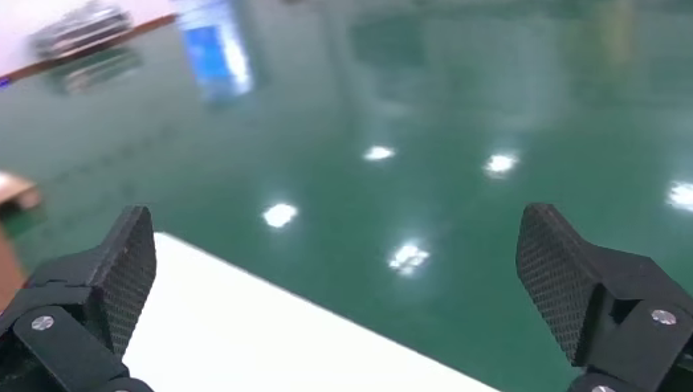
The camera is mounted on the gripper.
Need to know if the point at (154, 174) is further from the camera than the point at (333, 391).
yes

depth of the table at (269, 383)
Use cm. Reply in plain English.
The table at (269, 383) sits 58.8 cm from the camera.

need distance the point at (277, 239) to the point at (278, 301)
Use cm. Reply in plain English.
The point at (277, 239) and the point at (278, 301) sit about 190.6 cm from each other.

